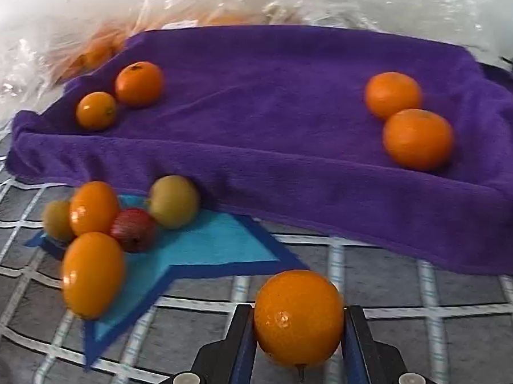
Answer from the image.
Would a 4.8cm gap between the fingers be too small for the orange at 296,307?

no

The orange at 296,307 is where the purple towel at 262,115 needs to go. Does it have to move closer to the camera or farther from the camera?

closer

Image-space vertical direction of the orange at 296,307 relative to the purple towel at 262,115: up or down?

down

